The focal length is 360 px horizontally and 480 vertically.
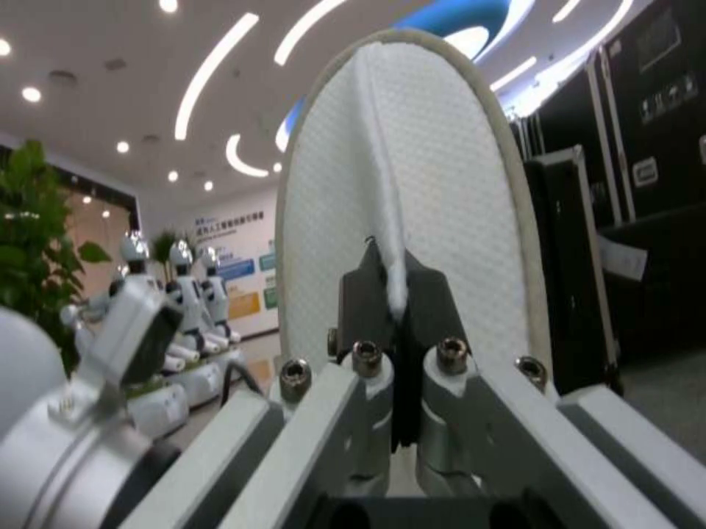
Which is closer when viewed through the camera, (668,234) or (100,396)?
(100,396)

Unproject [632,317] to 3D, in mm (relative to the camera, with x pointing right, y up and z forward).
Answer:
(1111, -165, 1400)

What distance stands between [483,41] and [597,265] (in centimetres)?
382.5

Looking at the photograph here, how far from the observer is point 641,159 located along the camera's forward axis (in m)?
2.082

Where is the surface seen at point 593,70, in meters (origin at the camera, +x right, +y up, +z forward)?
(1.580, 0.960, 2.318)

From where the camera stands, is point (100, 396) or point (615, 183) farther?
point (615, 183)

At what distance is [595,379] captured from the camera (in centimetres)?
127.4

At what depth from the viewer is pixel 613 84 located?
7.172ft

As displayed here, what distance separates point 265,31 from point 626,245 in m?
3.707

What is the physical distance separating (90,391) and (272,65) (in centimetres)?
459.8

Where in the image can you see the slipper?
(412,198)

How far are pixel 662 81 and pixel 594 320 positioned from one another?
1358mm

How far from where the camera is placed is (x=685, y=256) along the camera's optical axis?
1.433 meters

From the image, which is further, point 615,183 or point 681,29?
point 615,183

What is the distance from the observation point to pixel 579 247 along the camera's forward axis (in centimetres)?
129.6

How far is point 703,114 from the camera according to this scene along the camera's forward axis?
1744 millimetres

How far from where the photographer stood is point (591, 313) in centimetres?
128.6

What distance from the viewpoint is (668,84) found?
187.7 centimetres
